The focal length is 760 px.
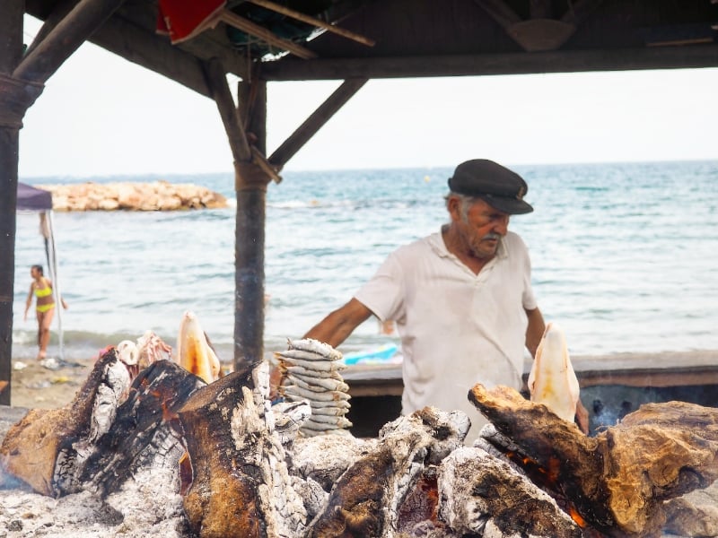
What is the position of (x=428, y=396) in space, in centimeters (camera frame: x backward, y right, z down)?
(-329, 30, 55)

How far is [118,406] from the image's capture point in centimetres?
213

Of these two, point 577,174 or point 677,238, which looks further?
point 577,174

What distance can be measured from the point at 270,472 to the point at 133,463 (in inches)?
19.7

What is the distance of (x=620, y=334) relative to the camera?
16.1 meters

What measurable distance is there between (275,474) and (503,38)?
4.06m

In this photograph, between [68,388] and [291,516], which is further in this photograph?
[68,388]

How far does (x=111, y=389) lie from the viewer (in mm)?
2139

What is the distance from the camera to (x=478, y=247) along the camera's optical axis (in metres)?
3.23

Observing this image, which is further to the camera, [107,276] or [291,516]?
[107,276]

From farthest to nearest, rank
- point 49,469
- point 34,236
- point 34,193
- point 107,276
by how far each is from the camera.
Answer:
point 34,236 → point 107,276 → point 34,193 → point 49,469

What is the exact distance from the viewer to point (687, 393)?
5141mm

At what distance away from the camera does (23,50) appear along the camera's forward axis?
3273 mm

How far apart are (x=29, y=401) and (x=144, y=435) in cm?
785

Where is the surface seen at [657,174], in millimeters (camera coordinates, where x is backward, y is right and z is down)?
(-51875, 20411, -6476)

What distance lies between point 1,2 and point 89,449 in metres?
2.05

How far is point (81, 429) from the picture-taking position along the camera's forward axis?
2123 mm

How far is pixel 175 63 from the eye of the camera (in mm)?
4734

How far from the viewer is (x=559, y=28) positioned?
4.65 meters

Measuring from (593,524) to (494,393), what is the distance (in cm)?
38

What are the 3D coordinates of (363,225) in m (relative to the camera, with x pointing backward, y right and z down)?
(-33.34, 0.18, -1.91)

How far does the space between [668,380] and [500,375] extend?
7.49 ft

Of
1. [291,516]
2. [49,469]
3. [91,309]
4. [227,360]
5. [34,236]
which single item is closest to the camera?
[291,516]
